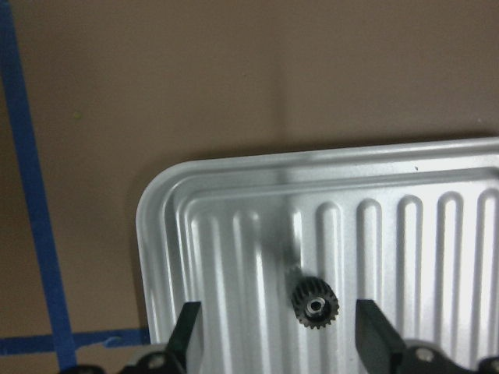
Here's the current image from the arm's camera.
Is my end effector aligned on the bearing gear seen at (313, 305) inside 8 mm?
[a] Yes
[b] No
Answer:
b
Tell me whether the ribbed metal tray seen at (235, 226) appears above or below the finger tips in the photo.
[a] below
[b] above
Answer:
b
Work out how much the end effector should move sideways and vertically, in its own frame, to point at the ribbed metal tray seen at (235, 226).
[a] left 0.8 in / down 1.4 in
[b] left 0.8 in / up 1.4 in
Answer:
b
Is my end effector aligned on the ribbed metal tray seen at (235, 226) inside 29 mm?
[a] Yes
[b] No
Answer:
b
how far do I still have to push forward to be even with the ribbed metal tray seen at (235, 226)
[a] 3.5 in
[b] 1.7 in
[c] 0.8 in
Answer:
c
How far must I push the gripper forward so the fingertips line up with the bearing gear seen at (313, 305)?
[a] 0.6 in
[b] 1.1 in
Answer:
a
